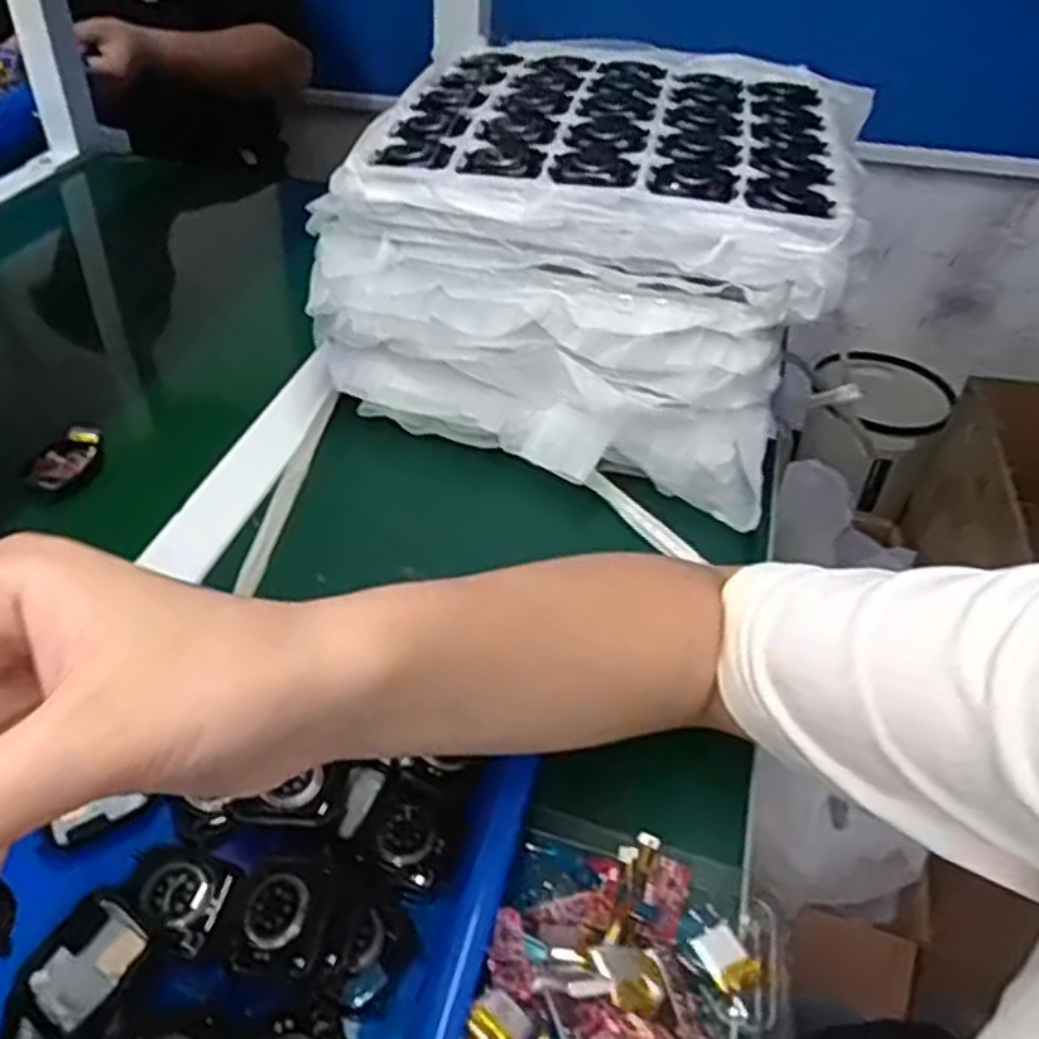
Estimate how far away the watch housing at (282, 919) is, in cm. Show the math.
Edge pixels: (282, 856), (282, 981)
Physical span ≈ 4.4 cm
Apparent span = 981 - 856 = 125 px
Focal length ≈ 880 px
Distance = focal length * physical span / apparent span = 880 * 4.4 / 125 = 31.0 cm
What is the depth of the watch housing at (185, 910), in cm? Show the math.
Edge pixels: (217, 858), (175, 950)
Physical span ≈ 3.7 cm
Apparent span = sqrt((217 - 175)^2 + (950 - 858)^2) = 101 px
Distance = focal length * physical span / apparent span = 880 * 3.7 / 101 = 32.2 cm
